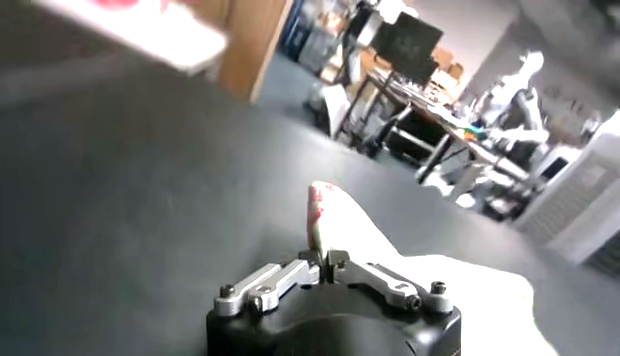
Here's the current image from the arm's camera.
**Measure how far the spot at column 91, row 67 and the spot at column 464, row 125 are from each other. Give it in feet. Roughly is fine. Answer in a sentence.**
Taking depth into account, the spot at column 91, row 67 and the spot at column 464, row 125 are 7 ft apart.

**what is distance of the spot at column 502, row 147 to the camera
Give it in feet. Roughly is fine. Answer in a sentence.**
From the lens, the spot at column 502, row 147 is about 8 ft away.

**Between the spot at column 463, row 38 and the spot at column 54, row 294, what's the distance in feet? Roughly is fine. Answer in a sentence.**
The spot at column 463, row 38 and the spot at column 54, row 294 are 28 ft apart.

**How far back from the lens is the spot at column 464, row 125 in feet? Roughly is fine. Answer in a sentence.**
The camera is separated from the spot at column 464, row 125 by 6 ft.

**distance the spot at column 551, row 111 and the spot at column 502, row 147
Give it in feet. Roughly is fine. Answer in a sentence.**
Going straight from the spot at column 551, row 111 to the spot at column 502, row 147 covers 19 ft.

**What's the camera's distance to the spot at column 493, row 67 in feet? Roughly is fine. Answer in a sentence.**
The spot at column 493, row 67 lies at roughly 23 ft from the camera.

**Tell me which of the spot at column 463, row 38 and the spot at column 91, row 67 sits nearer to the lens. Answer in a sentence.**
Looking at the spot at column 463, row 38 and the spot at column 91, row 67, what sits nearer the lens is the spot at column 91, row 67.

